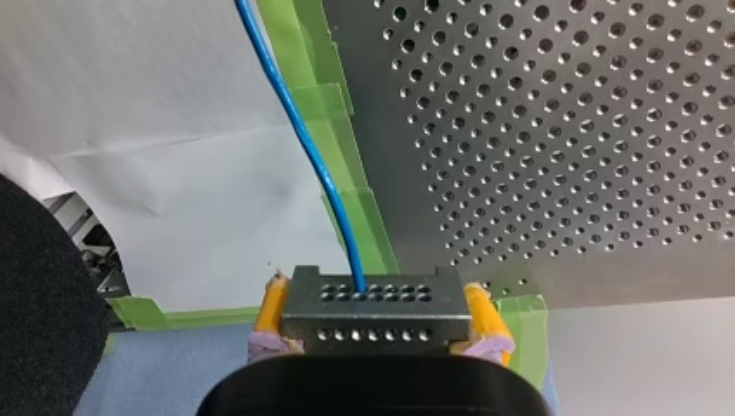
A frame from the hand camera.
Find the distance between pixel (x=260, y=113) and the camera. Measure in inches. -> The depth is 15.2 in.
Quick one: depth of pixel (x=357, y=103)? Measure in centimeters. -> About 36.3 cm from the camera.
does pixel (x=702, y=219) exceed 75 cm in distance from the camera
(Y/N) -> N
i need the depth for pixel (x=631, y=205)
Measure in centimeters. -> I'd say 37.7 cm.
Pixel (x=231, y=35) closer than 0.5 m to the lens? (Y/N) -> Y
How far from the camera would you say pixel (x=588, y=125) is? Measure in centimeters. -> Roughly 34.8 cm from the viewpoint.
